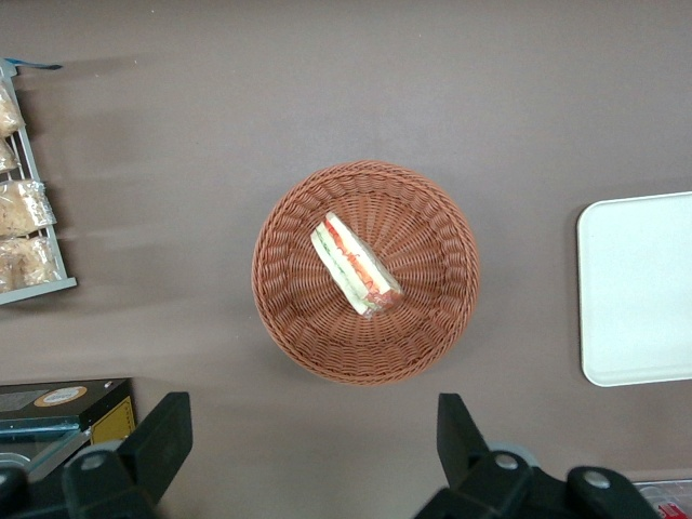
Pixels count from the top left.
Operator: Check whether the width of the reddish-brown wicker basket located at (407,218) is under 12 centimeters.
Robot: No.
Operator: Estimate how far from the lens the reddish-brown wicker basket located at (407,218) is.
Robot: Depth: 57.0 centimeters.
